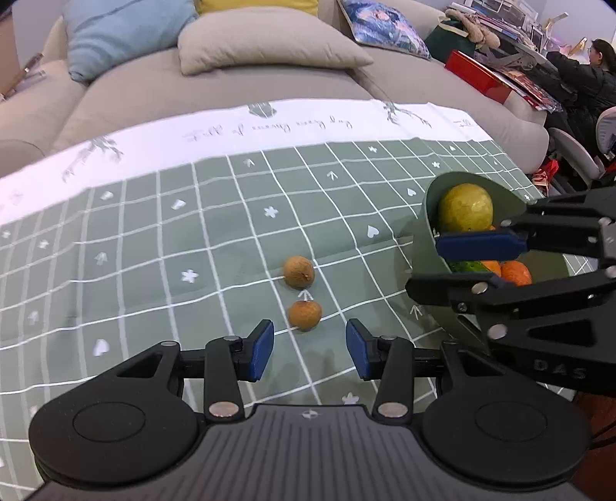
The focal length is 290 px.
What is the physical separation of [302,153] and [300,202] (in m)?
0.10

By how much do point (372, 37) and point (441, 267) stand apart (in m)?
0.96

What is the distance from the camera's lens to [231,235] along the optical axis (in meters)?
0.28

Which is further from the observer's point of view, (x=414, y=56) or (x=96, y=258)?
(x=414, y=56)

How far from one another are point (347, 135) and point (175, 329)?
369 mm

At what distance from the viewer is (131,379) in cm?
6.3

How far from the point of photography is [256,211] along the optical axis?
299 millimetres

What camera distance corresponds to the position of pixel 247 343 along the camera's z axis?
108mm

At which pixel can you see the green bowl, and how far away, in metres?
(427,246), 0.214 metres

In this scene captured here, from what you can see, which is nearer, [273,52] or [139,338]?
[139,338]

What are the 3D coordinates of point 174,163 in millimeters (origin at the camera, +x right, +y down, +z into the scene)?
(-177, -123, 335)

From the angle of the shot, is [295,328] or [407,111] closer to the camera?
[295,328]

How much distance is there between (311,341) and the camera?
0.23m

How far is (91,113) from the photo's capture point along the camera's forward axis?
16.19 inches

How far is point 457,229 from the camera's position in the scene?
0.25 m

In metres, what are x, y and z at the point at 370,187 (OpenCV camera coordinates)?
(0.078, -0.087, 0.350)

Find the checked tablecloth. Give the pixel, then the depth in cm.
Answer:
(154, 239), 26.2 cm

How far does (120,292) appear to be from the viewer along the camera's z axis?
22.3 cm

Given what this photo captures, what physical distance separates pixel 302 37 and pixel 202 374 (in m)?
0.70
